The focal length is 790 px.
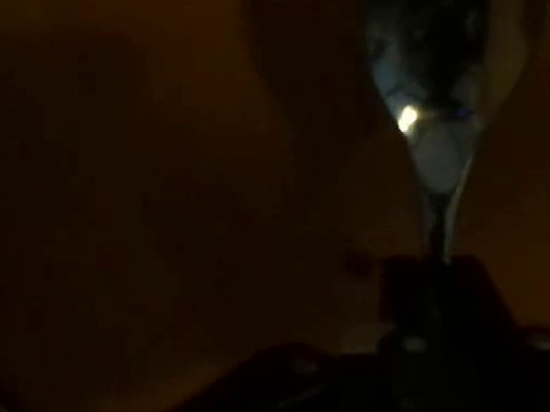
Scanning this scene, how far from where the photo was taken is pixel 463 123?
0.14 metres

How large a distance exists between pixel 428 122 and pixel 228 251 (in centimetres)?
8.8

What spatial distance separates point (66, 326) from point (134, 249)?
4.1 centimetres

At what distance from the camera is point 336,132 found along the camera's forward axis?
0.19 metres

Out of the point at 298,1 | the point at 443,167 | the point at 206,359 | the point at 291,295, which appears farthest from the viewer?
the point at 206,359

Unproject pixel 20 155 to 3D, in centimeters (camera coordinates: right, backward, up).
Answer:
(-6.8, -21.2, 1.3)

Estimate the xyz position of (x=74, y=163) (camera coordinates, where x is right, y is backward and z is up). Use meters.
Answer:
(-0.053, -0.210, 0.011)

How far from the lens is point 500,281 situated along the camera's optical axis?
0.20 meters

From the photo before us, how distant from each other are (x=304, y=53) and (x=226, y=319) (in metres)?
0.09

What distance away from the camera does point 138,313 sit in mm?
233

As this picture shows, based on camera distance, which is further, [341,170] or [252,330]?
[252,330]

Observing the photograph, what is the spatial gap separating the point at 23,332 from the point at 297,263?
9.6cm

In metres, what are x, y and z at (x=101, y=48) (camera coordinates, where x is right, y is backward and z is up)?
(-0.041, -0.190, 0.038)

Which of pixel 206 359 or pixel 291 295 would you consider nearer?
pixel 291 295

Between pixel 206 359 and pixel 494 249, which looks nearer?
pixel 494 249

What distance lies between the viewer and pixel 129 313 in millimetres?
234

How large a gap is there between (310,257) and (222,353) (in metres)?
0.05

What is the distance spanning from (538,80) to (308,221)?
0.216 ft

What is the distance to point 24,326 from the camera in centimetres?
24.7

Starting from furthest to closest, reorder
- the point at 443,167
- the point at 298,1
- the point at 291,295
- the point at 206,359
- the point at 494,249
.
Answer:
the point at 206,359 > the point at 291,295 > the point at 494,249 > the point at 298,1 > the point at 443,167

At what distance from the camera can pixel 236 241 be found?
0.692 ft

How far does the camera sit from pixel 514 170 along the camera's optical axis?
0.18m

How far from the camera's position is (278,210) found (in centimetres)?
20.2
